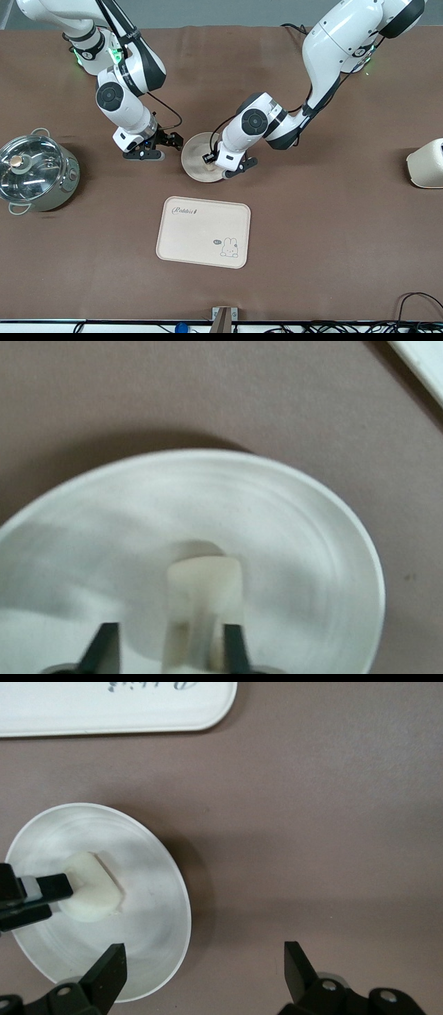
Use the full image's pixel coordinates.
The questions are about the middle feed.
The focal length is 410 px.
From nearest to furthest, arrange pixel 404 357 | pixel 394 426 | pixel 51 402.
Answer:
pixel 51 402 < pixel 404 357 < pixel 394 426

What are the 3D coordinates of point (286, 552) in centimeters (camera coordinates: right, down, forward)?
(2.7, 1.9, 17.5)

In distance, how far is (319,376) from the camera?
0.164m

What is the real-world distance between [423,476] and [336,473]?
1.74 inches

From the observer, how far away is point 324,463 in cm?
17.9

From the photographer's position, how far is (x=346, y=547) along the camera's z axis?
6.70 inches

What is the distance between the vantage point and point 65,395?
14.1 cm

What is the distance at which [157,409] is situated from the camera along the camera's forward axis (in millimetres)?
153

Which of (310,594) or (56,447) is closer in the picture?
(56,447)

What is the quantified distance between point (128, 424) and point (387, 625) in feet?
0.546

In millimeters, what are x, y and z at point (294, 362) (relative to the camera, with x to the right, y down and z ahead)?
(28, -55, 159)

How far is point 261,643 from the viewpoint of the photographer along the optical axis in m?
0.193

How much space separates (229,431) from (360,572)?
7.9 cm

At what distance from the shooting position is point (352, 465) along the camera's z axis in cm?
18.2

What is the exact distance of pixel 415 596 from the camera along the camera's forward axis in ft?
0.715

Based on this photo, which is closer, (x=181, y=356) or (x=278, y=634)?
(x=181, y=356)
